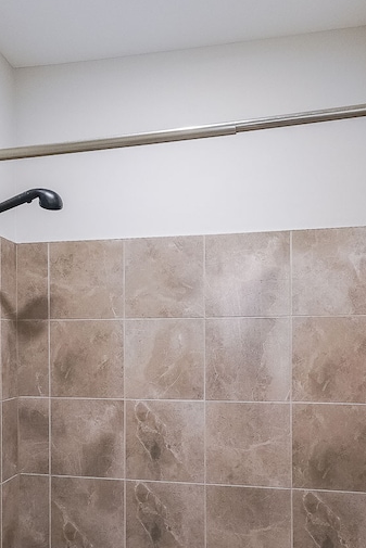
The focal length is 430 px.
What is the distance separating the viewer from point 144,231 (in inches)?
64.2

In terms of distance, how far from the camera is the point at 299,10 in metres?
1.57

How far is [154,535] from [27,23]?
6.06ft

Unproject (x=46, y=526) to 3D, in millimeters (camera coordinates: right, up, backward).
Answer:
(-527, -974, -1501)

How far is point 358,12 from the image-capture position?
1.58 metres

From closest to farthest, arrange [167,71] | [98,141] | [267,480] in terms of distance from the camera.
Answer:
1. [98,141]
2. [267,480]
3. [167,71]

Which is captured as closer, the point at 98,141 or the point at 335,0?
the point at 98,141

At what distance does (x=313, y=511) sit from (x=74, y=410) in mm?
932

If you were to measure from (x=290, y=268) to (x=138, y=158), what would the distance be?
0.69m

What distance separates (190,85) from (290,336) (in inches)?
38.7

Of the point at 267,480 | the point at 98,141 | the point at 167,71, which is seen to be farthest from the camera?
the point at 167,71

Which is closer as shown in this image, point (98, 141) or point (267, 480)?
point (98, 141)

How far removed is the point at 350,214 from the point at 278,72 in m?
0.57

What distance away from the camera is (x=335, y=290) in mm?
1478

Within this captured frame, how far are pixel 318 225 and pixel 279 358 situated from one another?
48 cm

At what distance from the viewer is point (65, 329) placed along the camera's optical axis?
161 cm

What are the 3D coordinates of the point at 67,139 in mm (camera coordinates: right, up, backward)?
(-447, 499, -1782)

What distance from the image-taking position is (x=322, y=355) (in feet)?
4.74

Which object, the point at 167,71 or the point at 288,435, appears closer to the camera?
the point at 288,435

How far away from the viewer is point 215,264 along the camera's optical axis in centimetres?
155

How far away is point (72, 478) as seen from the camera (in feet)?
4.96

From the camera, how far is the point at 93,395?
1.55 m

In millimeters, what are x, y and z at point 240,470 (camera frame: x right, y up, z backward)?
(204, -698, -1414)
